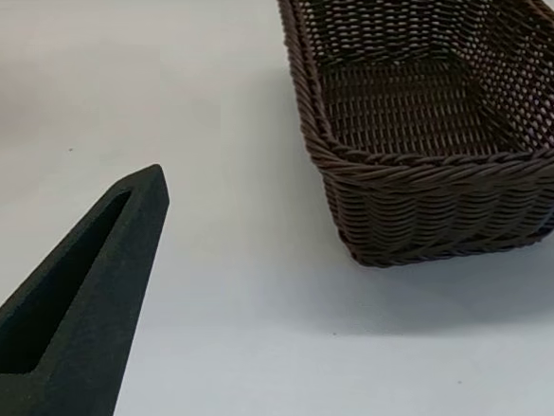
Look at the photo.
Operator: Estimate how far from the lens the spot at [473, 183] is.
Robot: It's roughly 33.6 cm from the lens.
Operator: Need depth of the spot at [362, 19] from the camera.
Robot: 56.7 cm, roughly.
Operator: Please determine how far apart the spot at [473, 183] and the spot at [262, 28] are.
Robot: I'd say 43.0 cm.
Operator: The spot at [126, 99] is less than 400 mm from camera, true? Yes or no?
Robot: no
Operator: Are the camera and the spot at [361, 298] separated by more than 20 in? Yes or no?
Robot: no
